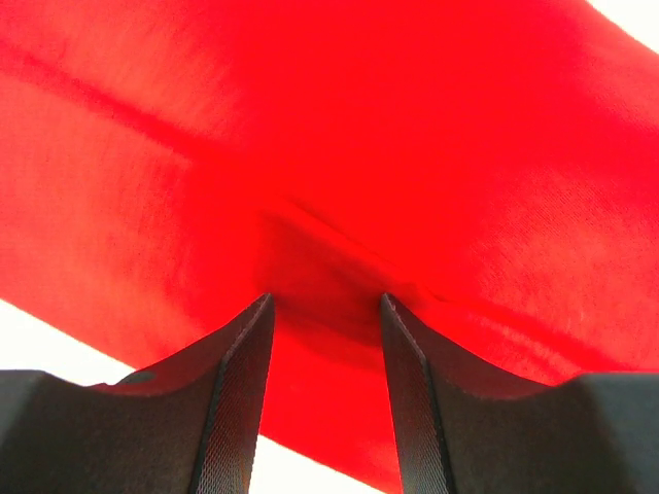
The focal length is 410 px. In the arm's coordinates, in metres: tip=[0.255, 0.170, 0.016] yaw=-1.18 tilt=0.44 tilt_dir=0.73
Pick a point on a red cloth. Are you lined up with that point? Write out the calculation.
Red cloth: at (207, 154)
Going straight down, the gripper lands at: (327, 300)
Offset right in the picture ≈ -0.040 m
Offset up in the picture ≈ 0.052 m
Picture right, in the arm's axes = (cos(yaw), sin(yaw)) = (cos(-1.18), sin(-1.18)) = (0.381, -0.925)
Picture up, in the arm's axes = (-sin(yaw), cos(yaw)) = (0.925, 0.381)
Move = offset right * picture right + offset up * picture up = -0.040 * (0.381, -0.925) + 0.052 * (0.925, 0.381) = (0.033, 0.057) m
New position = tip + move = (0.255, 0.170) + (0.033, 0.057) = (0.288, 0.227) m
Distance to move = sqrt(0.033^2 + 0.057^2) = 0.066 m
Lined up (within 0.02 m)? 0.066 >= 0.02, so no
